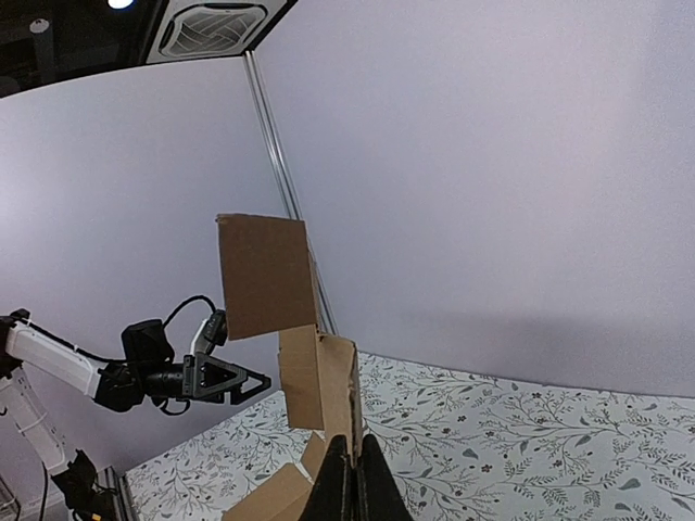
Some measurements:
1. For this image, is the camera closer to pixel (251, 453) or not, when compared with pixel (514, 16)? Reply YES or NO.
NO
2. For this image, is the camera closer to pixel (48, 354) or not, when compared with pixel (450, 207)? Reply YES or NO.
YES
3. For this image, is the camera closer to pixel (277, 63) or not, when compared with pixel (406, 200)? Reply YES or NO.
NO
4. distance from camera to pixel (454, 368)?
Maybe 78.5 centimeters.
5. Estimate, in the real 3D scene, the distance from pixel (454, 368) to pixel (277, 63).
I'd say 89.1 centimeters.
